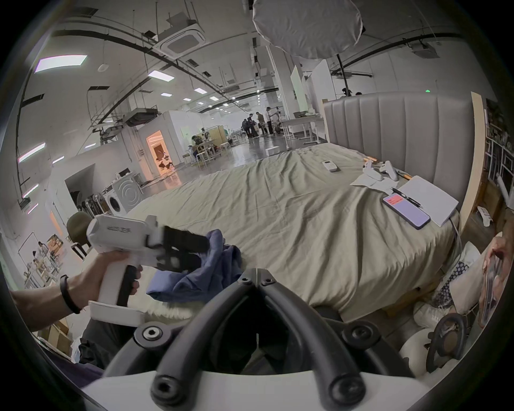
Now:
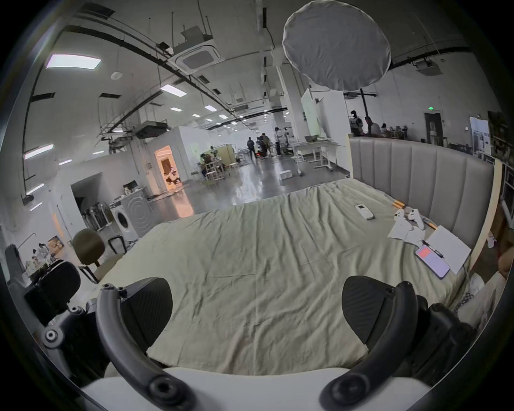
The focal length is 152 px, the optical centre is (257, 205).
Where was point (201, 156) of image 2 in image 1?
[193, 138]
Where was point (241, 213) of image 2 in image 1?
[213, 179]
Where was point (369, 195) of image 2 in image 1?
[340, 154]
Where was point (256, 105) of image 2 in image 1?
[247, 86]
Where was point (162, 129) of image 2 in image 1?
[152, 115]
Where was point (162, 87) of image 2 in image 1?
[150, 74]
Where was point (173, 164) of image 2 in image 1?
[165, 149]
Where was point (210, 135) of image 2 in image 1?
[202, 118]
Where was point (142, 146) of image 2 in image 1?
[133, 134]
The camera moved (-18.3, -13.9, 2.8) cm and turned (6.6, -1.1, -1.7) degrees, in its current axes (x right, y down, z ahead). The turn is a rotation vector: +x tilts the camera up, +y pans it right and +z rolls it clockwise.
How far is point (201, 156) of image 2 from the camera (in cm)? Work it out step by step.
Match in image 1: (193, 138)
Lens distortion: too large to triangulate
Depth by eye ≈ 658.6 cm
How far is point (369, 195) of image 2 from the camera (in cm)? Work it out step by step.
Match in image 1: (340, 154)
Lens distortion: too large to triangulate
Depth by eye ≈ 80.2 cm
